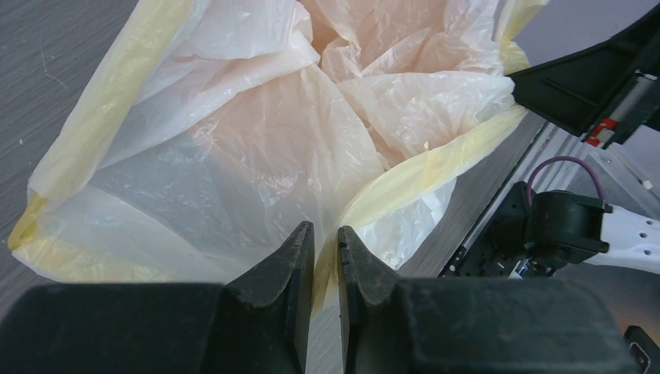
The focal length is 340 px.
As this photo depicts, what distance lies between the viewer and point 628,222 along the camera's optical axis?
37.0cm

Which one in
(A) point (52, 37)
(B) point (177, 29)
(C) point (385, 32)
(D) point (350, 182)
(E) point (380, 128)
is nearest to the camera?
(B) point (177, 29)

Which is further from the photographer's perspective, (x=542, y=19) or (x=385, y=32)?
(x=542, y=19)

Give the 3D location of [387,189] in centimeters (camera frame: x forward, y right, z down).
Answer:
(19.7, 3.4, 0.0)

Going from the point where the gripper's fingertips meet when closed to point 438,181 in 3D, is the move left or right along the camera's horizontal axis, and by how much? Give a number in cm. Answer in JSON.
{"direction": "right", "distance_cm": 7.1}

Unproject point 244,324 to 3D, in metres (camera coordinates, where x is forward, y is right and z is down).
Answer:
(0.045, -0.011, 0.018)

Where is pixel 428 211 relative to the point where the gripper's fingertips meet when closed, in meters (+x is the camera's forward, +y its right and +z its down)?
(0.059, 0.064, -0.004)

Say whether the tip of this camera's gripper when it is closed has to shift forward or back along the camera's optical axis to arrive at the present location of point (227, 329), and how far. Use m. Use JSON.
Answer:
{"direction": "back", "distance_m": 0.111}

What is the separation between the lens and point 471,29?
24.2 cm

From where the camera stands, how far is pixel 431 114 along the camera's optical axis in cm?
23.1

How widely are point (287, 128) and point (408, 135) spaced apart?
0.082 m

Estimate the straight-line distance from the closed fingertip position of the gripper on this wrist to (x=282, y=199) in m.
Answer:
0.071

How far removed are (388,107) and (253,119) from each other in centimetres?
9.6

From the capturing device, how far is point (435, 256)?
0.485 metres

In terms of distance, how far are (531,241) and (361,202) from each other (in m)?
0.316

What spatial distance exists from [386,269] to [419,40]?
0.228 m

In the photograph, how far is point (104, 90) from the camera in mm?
138

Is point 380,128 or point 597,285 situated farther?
point 597,285

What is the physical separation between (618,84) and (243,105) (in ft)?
0.842

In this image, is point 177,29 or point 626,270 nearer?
point 177,29

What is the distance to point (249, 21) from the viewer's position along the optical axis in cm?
20.3

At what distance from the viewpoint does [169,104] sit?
213mm

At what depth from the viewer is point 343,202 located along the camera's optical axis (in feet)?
0.664

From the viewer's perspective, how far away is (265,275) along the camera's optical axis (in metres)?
0.086

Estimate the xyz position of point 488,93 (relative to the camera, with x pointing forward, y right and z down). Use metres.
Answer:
(0.243, 0.115, -0.069)

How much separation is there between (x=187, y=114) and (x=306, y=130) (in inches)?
3.09

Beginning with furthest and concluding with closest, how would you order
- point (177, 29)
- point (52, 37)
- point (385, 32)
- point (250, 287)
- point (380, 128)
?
point (52, 37) > point (385, 32) > point (380, 128) > point (177, 29) > point (250, 287)
